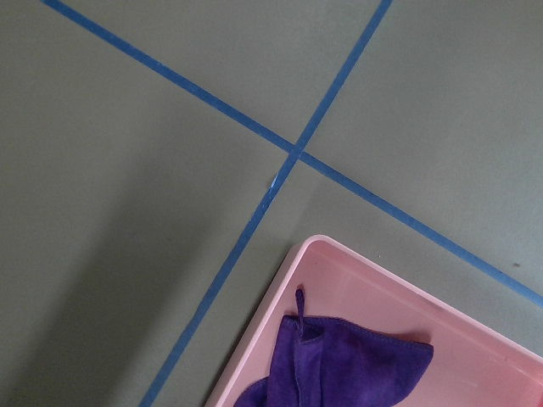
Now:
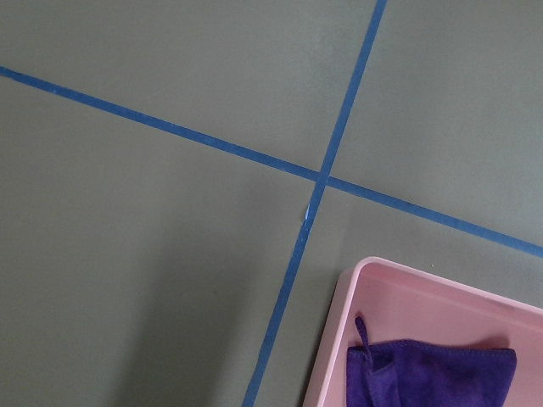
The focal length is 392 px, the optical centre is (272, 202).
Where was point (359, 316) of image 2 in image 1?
[300, 288]
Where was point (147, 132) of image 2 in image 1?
[131, 65]
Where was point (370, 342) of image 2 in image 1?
[305, 315]
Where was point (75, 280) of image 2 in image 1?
[30, 198]
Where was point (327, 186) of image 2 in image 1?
[298, 160]
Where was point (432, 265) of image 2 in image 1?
[379, 256]
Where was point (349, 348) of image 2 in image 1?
[285, 316]
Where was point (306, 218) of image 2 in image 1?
[272, 186]
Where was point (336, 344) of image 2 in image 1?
[270, 309]
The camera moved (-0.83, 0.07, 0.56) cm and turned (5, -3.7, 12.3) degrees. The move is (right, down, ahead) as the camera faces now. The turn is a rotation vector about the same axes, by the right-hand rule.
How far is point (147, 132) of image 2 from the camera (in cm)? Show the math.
Same point in image 1: (131, 65)
Lens distortion: small
With the camera's turn undone = (131, 65) rotated by (-5, 3.7, -12.3) degrees = (141, 133)
Shift in x = 141 - 147 = -6 px, too small to triangulate
Depth by eye ≈ 39.6 cm
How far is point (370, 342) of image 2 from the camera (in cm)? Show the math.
Same point in image 1: (305, 315)
Lens distortion: small
With the camera's turn undone = (305, 315) rotated by (-5, 3.7, -12.3) degrees = (360, 341)
Shift in x = 360 - 370 = -10 px
Pixels from centre = 360 - 272 = 88 px
Depth = (focal length · move right - pixels from centre · move ahead) / shift = (392 · (-0.83) - 88 · 0.56) / (-10) = (-325.36 - 49.28) / (-10) = -374.64 / (-10) = 37.5 cm
